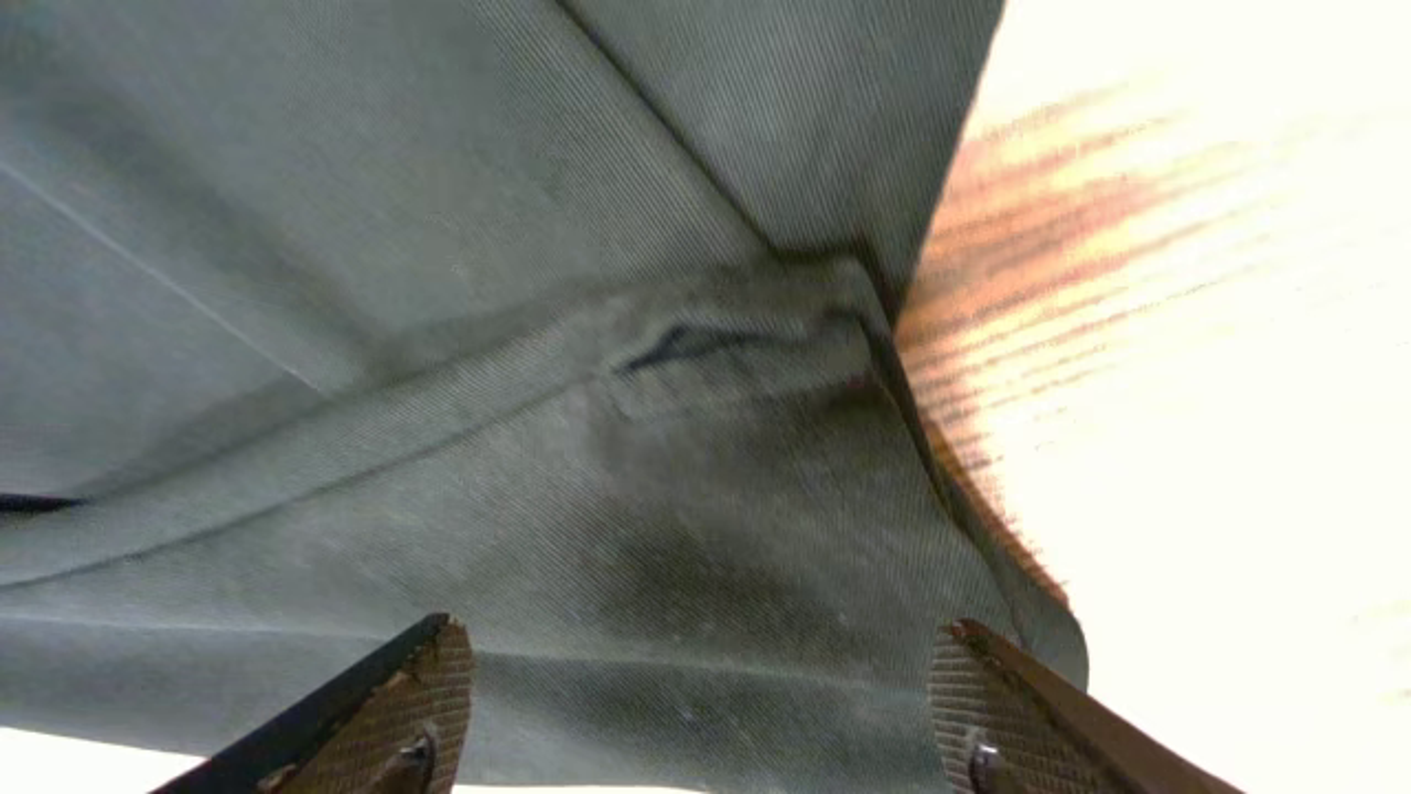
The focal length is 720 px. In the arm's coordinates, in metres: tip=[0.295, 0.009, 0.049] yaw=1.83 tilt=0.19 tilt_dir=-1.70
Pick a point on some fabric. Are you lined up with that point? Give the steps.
Fabric: pixel (457, 261)
Where the gripper would land: (746, 474)
Gap right in the picture ≈ -0.060 m
Gap up in the picture ≈ 0.040 m
Picture right, in the arm's axes = (cos(yaw), sin(yaw)) = (cos(1.83), sin(1.83)) = (-0.256, 0.967)
Picture up, in the arm's axes = (-sin(yaw), cos(yaw)) = (-0.967, -0.256)
Move = gap right × picture right + gap up × picture up = -0.060 × (-0.256, 0.967) + 0.040 × (-0.967, -0.256) = (-0.023, -0.068) m
New position = tip + move = (0.295, 0.009) + (-0.023, -0.068) = (0.272, -0.059) m
Length of the move = √((-0.023)² + (-0.068)²) = 0.072 m
Lined up (within 0.02 m)? 0.072 ≥ 0.02, so no
